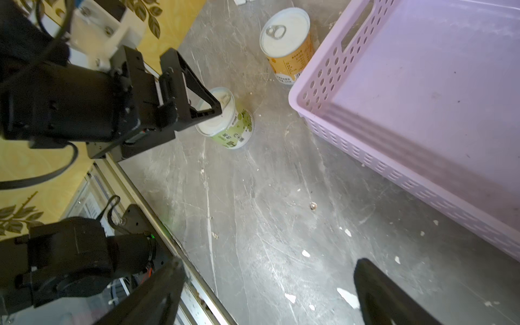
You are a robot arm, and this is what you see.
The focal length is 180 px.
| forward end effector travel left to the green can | 197 millimeters |
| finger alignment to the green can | 52 millimeters left, 11 millimeters up |
